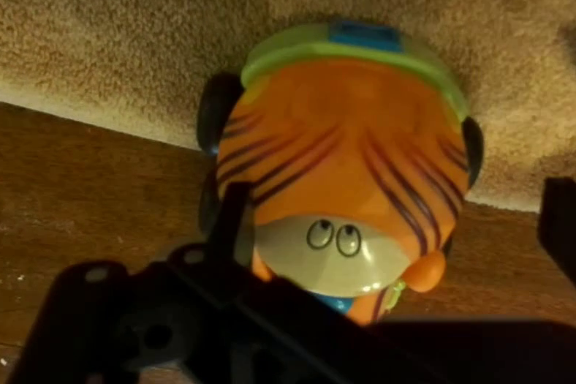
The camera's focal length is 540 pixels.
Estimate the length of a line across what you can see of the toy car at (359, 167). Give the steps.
True size ≈ 9.1 cm
Edge pixels: (202, 94), (458, 214)
Size in the image = √((458 - 202)² + (214 - 94)²) = 283 px
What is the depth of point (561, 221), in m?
0.149
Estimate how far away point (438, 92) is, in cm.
16.3
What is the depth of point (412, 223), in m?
0.149
